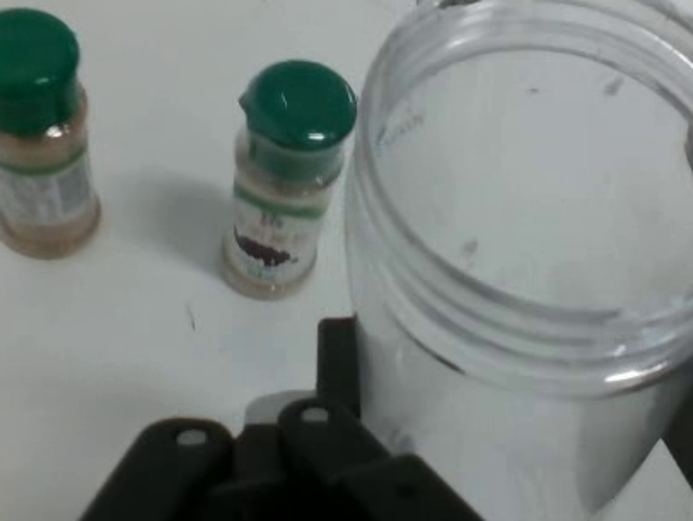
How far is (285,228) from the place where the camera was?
0.362m

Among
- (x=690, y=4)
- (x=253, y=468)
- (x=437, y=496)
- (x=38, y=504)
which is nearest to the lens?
(x=437, y=496)

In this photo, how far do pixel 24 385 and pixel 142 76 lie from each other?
152mm

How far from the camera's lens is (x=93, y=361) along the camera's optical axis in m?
0.382

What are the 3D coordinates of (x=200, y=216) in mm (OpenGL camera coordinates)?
(-60, 18, -421)

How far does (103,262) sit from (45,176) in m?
0.056

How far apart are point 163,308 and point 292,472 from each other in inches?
10.44

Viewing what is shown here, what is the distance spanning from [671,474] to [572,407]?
0.259m

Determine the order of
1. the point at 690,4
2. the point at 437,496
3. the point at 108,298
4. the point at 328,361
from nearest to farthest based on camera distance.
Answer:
1. the point at 437,496
2. the point at 328,361
3. the point at 108,298
4. the point at 690,4

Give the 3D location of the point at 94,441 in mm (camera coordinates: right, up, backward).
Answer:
(-89, -64, -366)

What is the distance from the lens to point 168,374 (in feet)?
1.257

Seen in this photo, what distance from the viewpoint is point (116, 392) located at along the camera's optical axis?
14.85 inches

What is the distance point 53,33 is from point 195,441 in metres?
0.227

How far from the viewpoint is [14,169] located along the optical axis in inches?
13.89

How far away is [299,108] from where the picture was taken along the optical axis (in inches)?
12.90

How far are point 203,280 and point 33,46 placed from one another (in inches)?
4.62

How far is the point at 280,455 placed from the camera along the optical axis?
0.145 metres

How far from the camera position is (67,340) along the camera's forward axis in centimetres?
38.5

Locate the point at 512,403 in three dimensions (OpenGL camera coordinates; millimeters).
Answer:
(25, -22, -155)

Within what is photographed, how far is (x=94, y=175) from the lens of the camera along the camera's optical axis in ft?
1.393

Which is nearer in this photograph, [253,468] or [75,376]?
[253,468]

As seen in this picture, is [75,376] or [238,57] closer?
[75,376]

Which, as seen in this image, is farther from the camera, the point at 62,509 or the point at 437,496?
the point at 62,509
